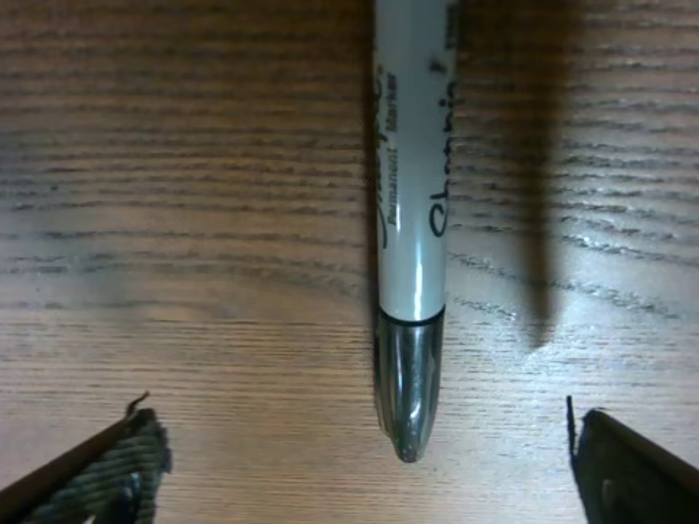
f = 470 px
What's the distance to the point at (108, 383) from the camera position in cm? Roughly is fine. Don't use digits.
twelve centimetres
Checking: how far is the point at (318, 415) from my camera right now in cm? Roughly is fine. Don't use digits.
thirteen centimetres
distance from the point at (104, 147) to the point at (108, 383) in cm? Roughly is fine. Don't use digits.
seven centimetres
